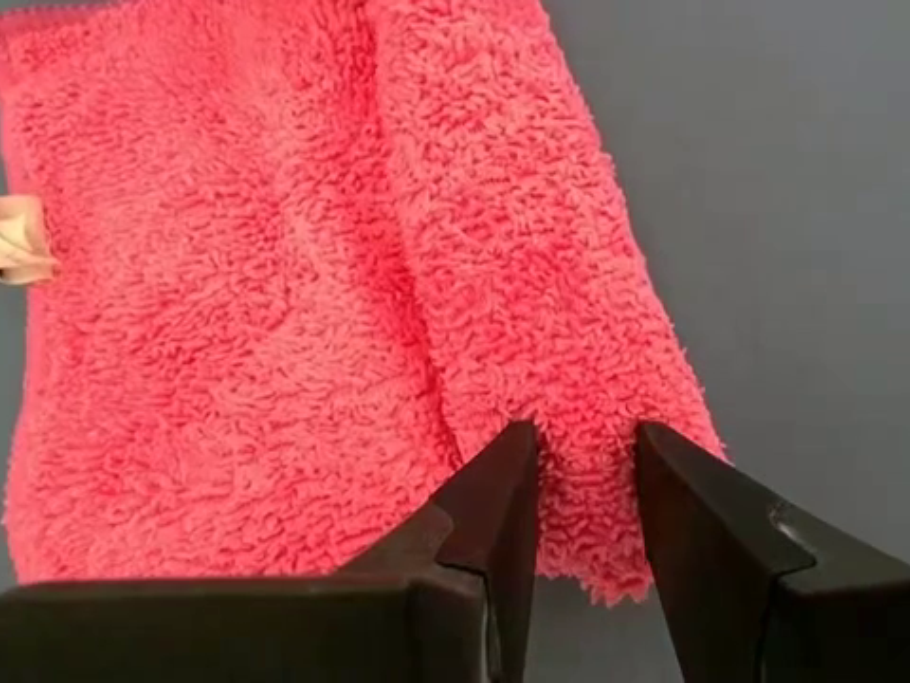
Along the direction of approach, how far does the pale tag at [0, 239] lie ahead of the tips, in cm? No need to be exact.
About 4 centimetres.
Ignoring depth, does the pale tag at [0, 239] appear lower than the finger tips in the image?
No.
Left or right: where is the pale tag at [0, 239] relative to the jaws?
Left, no doubt.
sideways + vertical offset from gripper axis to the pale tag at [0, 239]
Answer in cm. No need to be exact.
Move the gripper 13 centimetres left and 3 centimetres up.
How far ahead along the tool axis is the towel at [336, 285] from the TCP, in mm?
31 millimetres forward.
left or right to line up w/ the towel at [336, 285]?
I'm going with left.
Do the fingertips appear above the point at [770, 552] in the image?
Yes.
